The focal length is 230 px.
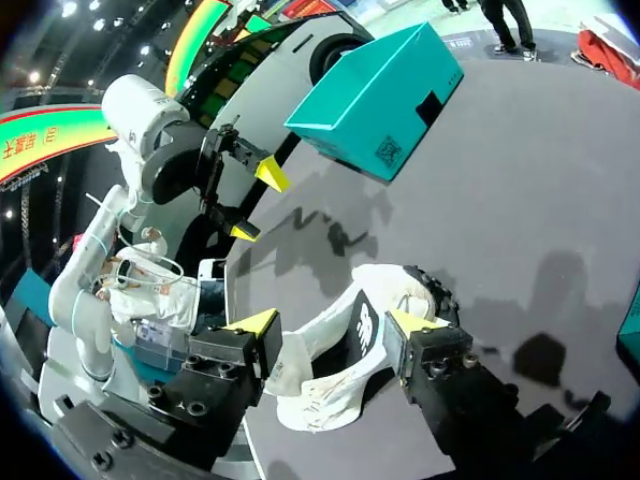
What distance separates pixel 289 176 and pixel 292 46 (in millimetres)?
2183

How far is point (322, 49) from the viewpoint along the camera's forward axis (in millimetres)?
1934

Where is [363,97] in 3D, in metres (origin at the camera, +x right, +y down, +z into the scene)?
(0.059, -0.201, 0.272)

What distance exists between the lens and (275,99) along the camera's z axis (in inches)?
83.24

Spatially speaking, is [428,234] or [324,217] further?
[324,217]

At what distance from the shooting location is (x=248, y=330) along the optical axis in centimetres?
8.8

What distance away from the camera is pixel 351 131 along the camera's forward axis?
0.296m

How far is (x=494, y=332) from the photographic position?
6.22 inches

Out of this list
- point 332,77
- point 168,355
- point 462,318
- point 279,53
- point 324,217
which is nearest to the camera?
point 462,318

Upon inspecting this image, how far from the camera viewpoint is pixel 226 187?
7.944ft

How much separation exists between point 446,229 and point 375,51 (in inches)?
18.97

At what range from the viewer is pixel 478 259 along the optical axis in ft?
0.661

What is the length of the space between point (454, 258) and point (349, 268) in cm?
17.1

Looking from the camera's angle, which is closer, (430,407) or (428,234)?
(430,407)

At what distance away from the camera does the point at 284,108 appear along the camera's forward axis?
220.8 cm

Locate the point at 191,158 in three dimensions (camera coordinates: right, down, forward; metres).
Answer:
(-0.149, -0.091, 0.220)

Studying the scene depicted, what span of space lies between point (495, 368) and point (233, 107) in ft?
8.637

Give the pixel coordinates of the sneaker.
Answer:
[344,362]
